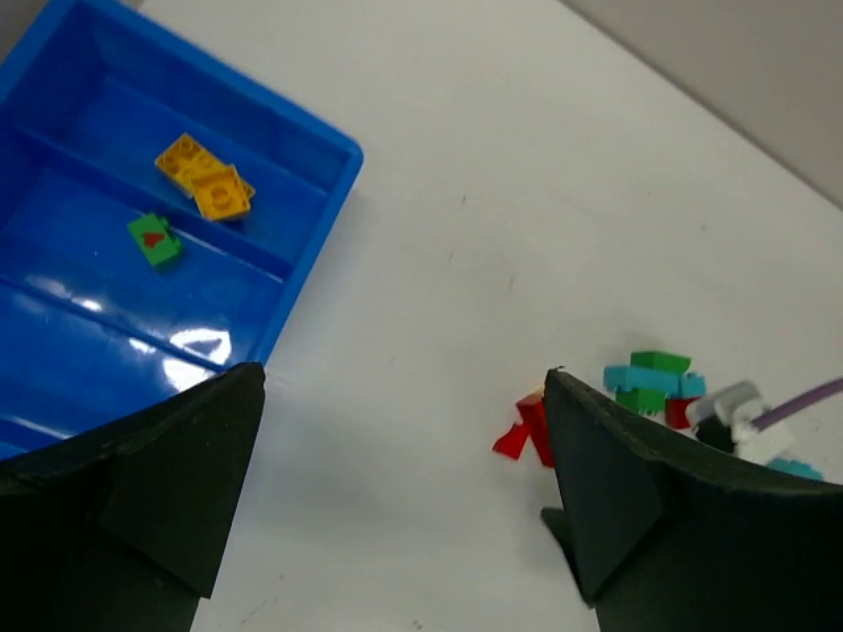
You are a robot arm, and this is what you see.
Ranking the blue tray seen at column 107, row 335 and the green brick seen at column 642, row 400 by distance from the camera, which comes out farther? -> green brick
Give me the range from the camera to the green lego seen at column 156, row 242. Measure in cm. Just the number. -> 34.0
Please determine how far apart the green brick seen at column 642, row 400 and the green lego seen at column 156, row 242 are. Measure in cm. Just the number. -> 42.3
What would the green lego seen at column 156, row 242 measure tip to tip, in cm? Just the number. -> 3.5
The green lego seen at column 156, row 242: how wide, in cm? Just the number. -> 2.1
